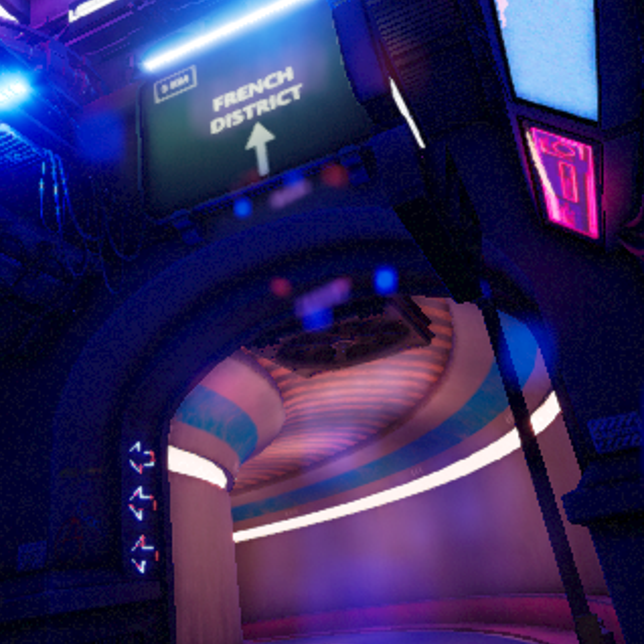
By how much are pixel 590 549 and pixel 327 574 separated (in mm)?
31636

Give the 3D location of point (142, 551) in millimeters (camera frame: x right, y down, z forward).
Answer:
(-5467, 6785, 20542)

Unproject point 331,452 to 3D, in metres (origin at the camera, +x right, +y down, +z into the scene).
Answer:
(0.58, 9.27, 49.59)

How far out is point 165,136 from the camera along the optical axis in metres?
18.9

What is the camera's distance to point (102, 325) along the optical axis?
18.6m

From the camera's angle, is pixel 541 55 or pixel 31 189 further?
pixel 31 189

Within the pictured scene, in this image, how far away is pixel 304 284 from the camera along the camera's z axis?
19.6 metres

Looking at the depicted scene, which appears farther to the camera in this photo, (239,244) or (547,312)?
(239,244)

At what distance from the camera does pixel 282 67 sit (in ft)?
58.6

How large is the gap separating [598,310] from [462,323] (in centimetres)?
1041

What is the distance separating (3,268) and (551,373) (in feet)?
46.0

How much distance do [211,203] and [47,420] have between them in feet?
25.0

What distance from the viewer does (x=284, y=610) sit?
56.9 meters

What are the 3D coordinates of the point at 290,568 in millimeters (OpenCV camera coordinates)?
(-2748, 20034, 57210)

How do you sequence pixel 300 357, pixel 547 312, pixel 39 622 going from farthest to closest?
pixel 300 357
pixel 39 622
pixel 547 312

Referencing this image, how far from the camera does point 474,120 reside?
50.8 ft

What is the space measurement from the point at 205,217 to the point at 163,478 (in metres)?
9.09

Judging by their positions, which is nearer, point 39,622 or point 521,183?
point 521,183

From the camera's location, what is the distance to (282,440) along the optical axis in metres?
44.2

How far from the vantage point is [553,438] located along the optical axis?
2775 centimetres

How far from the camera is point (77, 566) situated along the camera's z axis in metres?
18.0

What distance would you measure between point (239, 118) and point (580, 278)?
10.1 metres

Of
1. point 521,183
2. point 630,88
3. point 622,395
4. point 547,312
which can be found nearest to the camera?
point 630,88
